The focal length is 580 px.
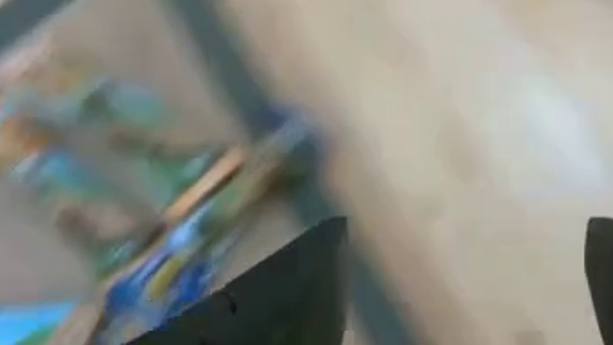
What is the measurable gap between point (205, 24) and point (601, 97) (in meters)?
0.207

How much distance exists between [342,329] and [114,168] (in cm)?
25.3

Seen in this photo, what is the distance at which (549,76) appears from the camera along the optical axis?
261mm

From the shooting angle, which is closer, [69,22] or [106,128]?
[106,128]

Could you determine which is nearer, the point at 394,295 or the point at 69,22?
the point at 394,295

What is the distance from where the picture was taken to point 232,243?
0.295 m

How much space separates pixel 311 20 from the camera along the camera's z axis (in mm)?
303

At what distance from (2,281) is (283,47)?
0.198 metres

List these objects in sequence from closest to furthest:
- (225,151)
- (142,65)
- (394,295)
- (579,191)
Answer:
(579,191), (394,295), (225,151), (142,65)

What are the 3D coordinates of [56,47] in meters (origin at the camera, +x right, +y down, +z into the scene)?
(-0.137, -0.071, 0.353)

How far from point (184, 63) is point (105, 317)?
13.2 cm

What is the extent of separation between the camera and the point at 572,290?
252 mm

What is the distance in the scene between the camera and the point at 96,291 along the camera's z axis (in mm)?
319

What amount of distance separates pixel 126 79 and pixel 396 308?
0.620ft

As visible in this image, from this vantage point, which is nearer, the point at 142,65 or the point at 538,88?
the point at 538,88

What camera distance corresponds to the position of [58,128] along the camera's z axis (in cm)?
33.4

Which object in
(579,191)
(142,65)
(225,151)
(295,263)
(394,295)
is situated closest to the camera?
(295,263)

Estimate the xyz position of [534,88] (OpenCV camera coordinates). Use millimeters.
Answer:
(108, -40, 263)

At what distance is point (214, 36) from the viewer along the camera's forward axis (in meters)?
0.320

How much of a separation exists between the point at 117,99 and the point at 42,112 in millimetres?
43

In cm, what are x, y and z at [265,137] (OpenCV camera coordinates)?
(-1.9, -1.8, 30.6)

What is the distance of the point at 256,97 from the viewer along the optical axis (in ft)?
1.017

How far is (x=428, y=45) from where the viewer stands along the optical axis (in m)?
0.281
